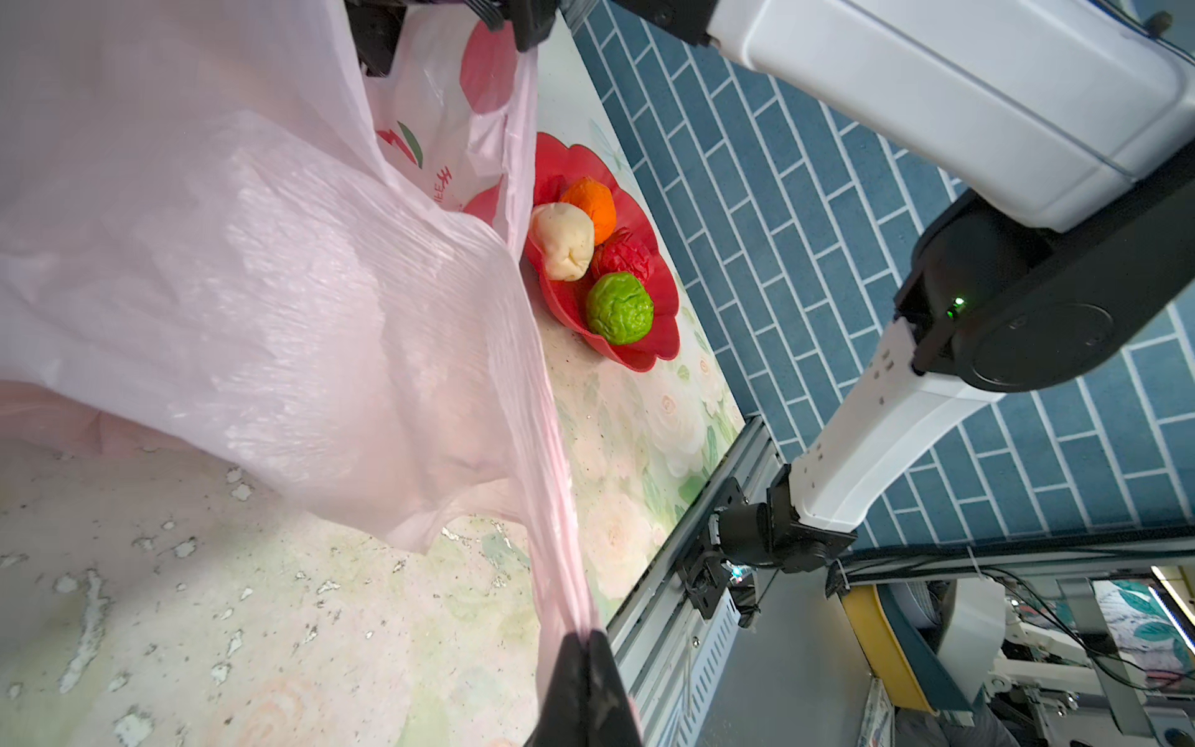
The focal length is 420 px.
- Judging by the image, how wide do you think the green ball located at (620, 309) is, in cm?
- approximately 7.1 centimeters
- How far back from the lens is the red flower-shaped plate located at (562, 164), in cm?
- approximately 45.7 centimeters
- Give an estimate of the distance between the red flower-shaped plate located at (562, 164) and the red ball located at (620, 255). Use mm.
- approximately 111 millimeters
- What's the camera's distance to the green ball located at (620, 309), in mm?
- approximately 426 millimeters
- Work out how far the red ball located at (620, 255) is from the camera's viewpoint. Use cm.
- approximately 46.7 centimeters
